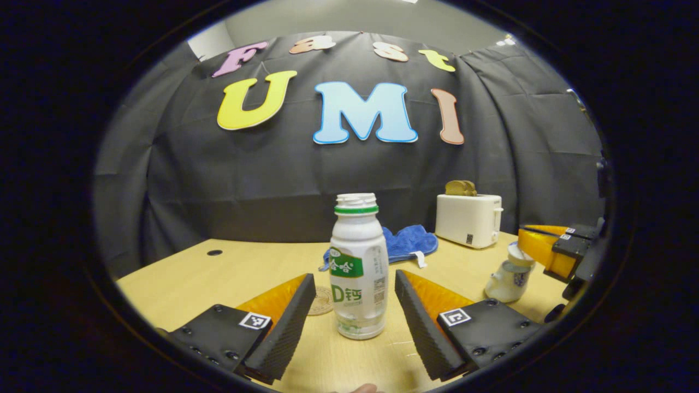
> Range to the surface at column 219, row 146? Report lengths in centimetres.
52.5
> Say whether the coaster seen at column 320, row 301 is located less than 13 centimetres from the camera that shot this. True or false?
false
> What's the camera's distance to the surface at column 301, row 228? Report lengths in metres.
0.601
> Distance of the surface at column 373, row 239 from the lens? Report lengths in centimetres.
14.7
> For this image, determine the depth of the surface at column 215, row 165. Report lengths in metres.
0.530
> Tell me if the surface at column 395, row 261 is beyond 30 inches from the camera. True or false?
false
